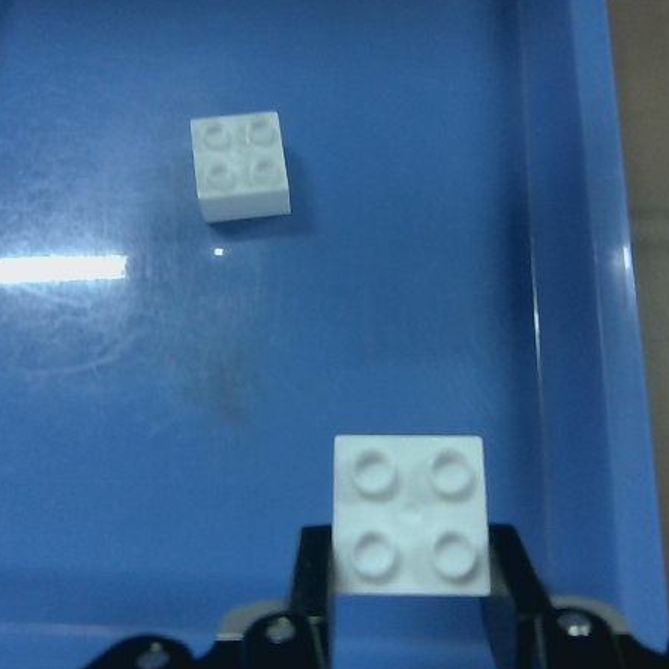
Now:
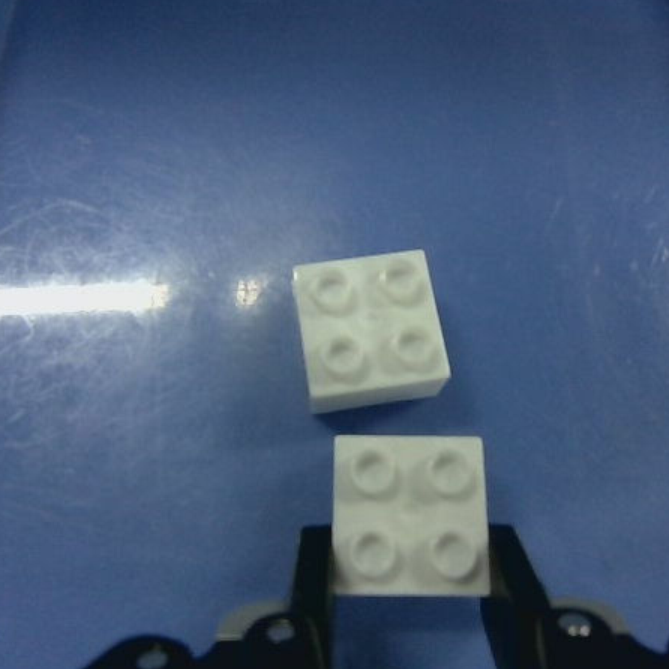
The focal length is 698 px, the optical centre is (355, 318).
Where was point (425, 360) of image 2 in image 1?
[272, 177]
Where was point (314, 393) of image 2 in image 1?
[199, 195]
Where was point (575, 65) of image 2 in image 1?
[409, 1]
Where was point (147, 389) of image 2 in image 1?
[98, 204]
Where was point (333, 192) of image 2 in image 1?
[230, 84]
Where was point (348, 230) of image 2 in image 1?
[238, 108]
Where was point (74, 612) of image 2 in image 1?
[46, 334]
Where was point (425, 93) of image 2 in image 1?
[299, 19]
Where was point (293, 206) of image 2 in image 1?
[201, 92]
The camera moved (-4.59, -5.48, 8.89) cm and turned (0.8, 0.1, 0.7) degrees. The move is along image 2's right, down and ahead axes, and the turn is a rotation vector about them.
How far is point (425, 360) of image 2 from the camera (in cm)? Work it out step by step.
Same point in image 1: (272, 177)
Lens distortion: small
Corrected for the turn = (272, 177) rotated by (-0.8, -0.1, -0.7) degrees = (269, 188)
Parallax in y = 188 - 360 = -172 px
Pixels from centre = 188 - 318 = -130 px
Depth = (focal length * move down - pixels from centre * move ahead) / parallax = (698 * (-5.48) - (-130) * 8.89) / (-172) = (-3825.04 - (-1155.7)) / (-172) = -2669.34 / (-172) = 15.5 cm
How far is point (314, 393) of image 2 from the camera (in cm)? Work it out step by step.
Same point in image 1: (199, 195)
Lens distortion: small
Corrected for the turn = (199, 195) rotated by (-0.8, -0.1, -0.7) degrees = (197, 207)
Parallax in y = 207 - 393 = -186 px
Pixels from centre = 207 - 318 = -111 px
Depth = (focal length * move down - pixels from centre * move ahead) / parallax = (698 * (-5.48) - (-111) * 8.89) / (-186) = (-3825.04 - (-986.79)) / (-186) = -2838.25 / (-186) = 15.3 cm
